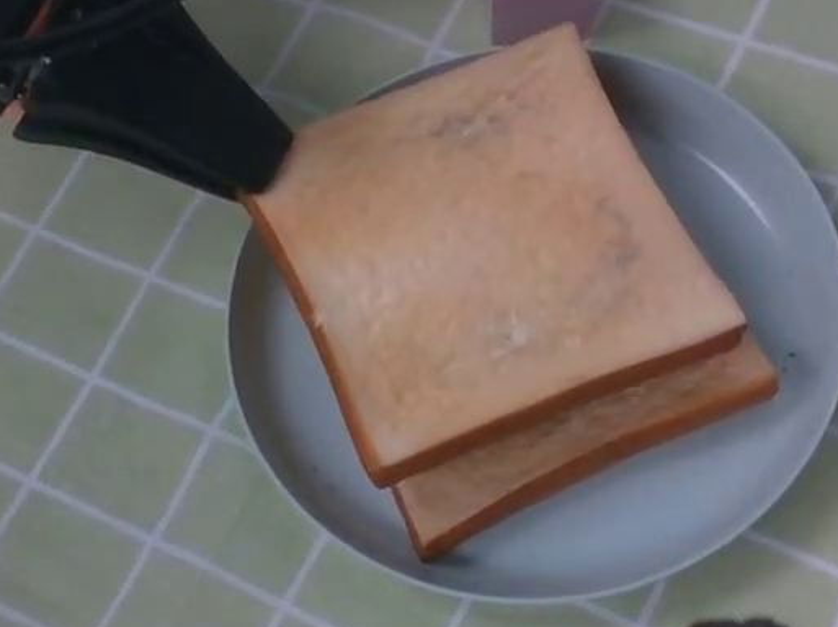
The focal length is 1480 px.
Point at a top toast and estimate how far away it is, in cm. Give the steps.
Location: (503, 280)
Edge pixels: (306, 322), (654, 182)
Size in pixels = √((654 - 306)² + (322 - 182)²) = 375 px
Actual size ≈ 10.8 cm
Depth = focal length · actual size / size in pixels = 1480 · 10.8 / 375 = 42.6 cm
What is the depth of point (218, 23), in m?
0.54
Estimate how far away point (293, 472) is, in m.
0.45
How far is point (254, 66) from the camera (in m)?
0.53
